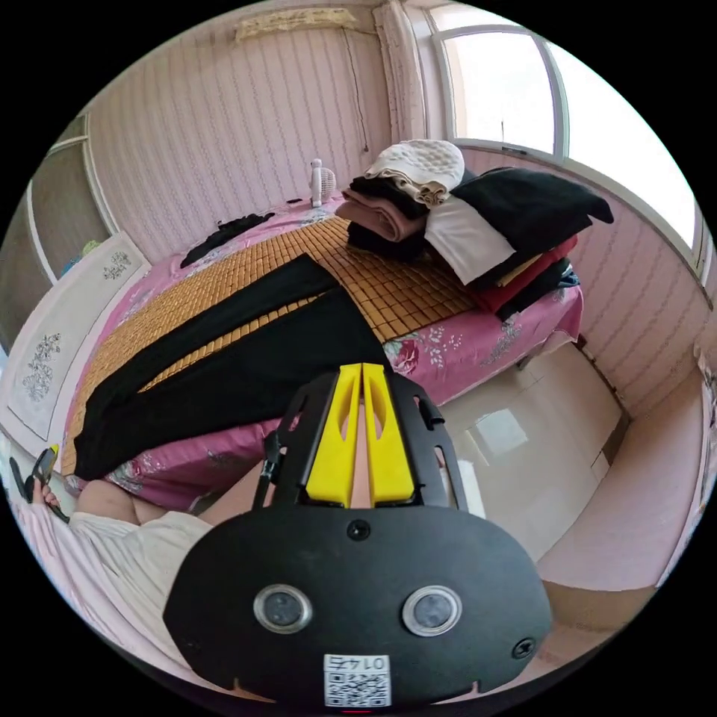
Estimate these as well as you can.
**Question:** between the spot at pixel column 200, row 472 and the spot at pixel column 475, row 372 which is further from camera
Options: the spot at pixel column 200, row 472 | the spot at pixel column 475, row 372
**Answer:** the spot at pixel column 475, row 372

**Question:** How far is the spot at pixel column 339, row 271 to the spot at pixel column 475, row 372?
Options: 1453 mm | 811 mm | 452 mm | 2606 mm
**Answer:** 452 mm

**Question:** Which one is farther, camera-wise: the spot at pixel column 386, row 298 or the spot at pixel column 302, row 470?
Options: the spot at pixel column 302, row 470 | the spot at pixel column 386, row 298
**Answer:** the spot at pixel column 386, row 298

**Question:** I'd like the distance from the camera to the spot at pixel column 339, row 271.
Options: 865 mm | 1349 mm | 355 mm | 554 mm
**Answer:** 554 mm

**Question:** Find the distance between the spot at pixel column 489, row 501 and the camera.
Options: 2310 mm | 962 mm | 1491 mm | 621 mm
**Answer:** 621 mm

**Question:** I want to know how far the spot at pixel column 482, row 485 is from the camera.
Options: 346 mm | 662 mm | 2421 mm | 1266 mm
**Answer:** 662 mm

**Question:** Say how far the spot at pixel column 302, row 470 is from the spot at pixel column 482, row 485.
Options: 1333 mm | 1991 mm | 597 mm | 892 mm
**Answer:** 892 mm

